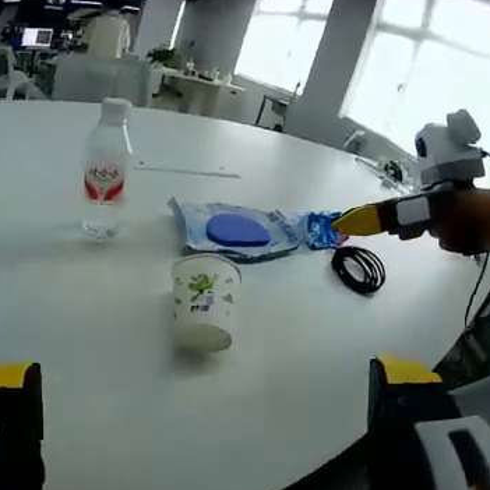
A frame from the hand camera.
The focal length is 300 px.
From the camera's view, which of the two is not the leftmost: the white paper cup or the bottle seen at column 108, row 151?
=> The white paper cup.
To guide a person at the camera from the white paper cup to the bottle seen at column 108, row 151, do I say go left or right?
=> Left.
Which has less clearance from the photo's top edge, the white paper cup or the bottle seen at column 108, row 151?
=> The bottle.
